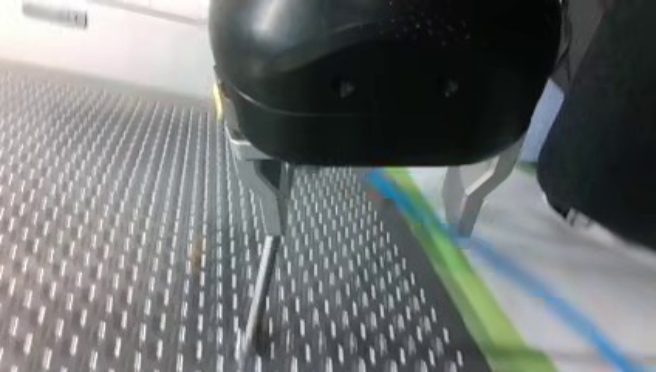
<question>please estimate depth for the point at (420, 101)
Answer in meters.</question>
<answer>0.082 m</answer>
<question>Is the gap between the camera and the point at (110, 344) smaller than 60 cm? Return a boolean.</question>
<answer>True</answer>
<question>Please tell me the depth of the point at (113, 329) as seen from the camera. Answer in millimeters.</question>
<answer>249 mm</answer>
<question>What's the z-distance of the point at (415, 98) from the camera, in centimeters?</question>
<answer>8.1 cm</answer>
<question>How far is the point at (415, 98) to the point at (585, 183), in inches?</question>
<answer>26.8 in</answer>
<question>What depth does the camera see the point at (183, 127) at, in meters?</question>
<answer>0.533 m</answer>
